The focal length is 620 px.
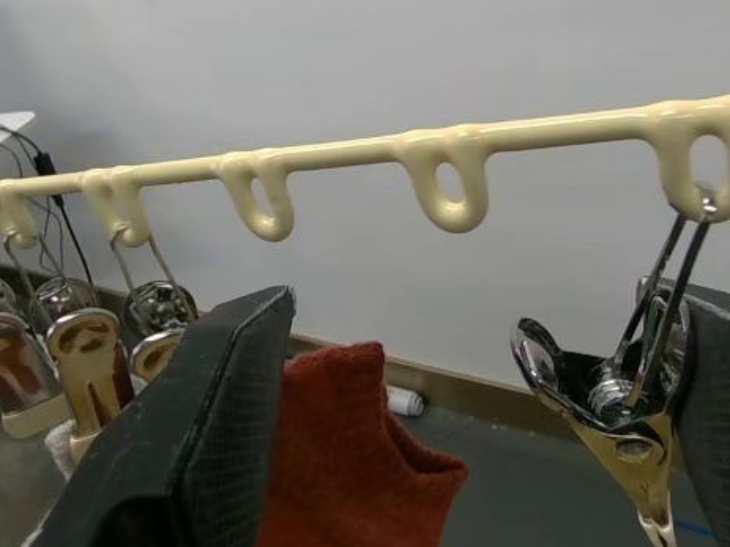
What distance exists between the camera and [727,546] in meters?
0.08

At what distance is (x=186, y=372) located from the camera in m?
0.08

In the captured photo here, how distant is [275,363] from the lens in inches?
3.66

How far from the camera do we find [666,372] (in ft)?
0.30

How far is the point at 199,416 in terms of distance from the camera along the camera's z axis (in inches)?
2.71

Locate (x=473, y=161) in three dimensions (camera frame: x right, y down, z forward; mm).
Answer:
(18, -18, 99)

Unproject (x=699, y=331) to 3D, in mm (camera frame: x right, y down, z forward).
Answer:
(47, 8, 83)

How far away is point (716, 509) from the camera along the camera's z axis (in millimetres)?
80

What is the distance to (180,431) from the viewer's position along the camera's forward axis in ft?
0.22

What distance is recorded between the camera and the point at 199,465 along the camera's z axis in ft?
0.22

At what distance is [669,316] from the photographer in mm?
91
